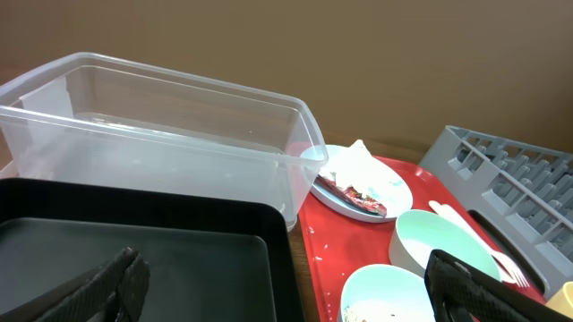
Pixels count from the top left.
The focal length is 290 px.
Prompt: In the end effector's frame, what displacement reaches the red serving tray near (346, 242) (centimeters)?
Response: Right: 7.4 cm, down: 17.5 cm, forward: 20.7 cm

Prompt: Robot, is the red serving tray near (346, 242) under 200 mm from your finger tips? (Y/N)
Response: N

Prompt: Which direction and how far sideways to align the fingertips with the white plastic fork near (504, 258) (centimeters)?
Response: Right: 29.2 cm

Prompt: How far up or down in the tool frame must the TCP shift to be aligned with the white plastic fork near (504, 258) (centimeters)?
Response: Down: 21.5 cm

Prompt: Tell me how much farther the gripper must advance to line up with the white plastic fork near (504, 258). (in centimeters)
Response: 21.9 cm

